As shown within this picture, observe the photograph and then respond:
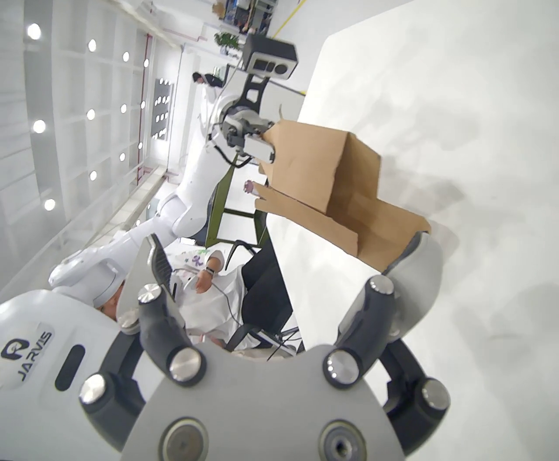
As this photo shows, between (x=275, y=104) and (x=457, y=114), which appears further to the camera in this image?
(x=275, y=104)

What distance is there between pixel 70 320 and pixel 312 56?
2.561 meters

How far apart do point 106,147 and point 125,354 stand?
670.5cm

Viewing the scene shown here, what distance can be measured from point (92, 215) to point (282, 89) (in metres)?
5.775

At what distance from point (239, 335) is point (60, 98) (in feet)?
18.039

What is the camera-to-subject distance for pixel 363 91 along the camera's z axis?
0.357 m

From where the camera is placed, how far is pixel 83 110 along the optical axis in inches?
161.18

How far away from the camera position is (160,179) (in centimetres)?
610.6

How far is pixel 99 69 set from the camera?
417.7 cm

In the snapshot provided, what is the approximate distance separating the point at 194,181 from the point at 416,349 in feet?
1.567

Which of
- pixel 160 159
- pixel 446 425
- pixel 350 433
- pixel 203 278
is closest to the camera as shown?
pixel 350 433

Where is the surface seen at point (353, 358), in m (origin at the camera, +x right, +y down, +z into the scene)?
(0.023, 0.042, 0.060)

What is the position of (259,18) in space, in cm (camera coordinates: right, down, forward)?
(-33.5, -383.9, 381.9)

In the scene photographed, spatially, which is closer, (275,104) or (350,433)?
(350,433)

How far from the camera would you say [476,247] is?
17.3 centimetres

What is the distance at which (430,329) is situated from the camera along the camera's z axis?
199 millimetres

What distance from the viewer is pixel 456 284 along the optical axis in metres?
0.185

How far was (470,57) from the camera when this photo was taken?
0.637 ft

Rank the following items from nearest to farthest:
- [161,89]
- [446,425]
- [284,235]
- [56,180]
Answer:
[446,425]
[284,235]
[56,180]
[161,89]

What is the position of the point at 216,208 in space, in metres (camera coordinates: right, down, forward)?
(-0.298, -0.049, 1.032)

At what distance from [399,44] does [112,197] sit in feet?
22.612

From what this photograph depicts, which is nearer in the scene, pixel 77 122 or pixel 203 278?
pixel 203 278

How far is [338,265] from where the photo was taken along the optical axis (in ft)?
1.191
